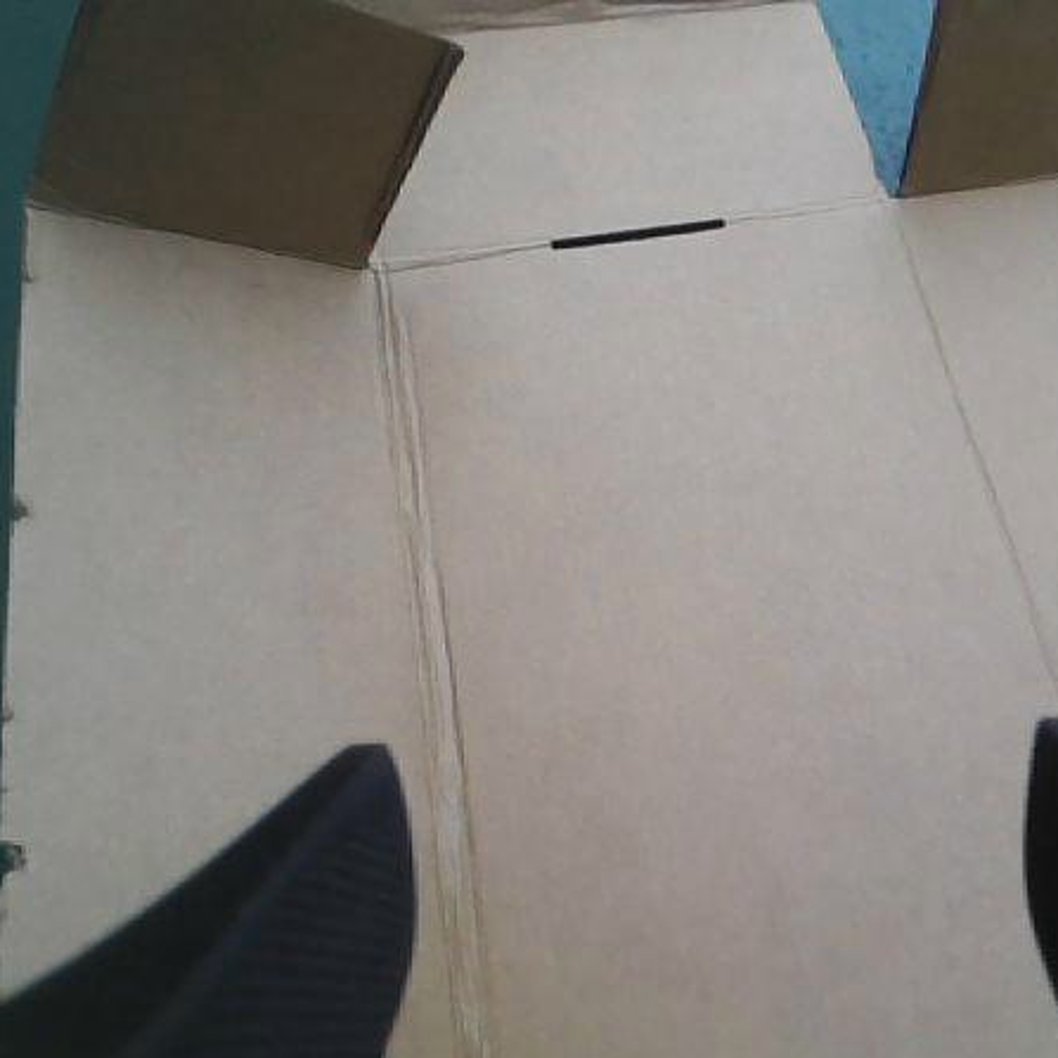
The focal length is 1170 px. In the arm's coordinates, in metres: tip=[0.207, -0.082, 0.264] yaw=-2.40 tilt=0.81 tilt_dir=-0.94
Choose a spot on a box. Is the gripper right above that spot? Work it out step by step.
Box: pixel (715, 595)
Spot straight below the gripper: (634, 966)
Offset right in the image ≈ 0.024 m
Offset up in the image ≈ 0.104 m
Image right, in the arm's axes = (cos(yaw), sin(yaw)) = (cos(-2.40), sin(-2.40)) = (-0.737, -0.675)
Image up, in the arm's axes = (-sin(yaw), cos(yaw)) = (0.675, -0.737)
Move = offset right × image right + offset up × image up = 0.024 × (-0.737, -0.675) + 0.104 × (0.675, -0.737) = (0.053, -0.093) m
Target = tip + move = (0.207, -0.082) + (0.053, -0.093) = (0.260, -0.175) m
Distance to move = √(0.053² + (-0.093)²) = 0.107 m
Lined up (within 0.02 m)? 0.107 ≥ 0.02, so no
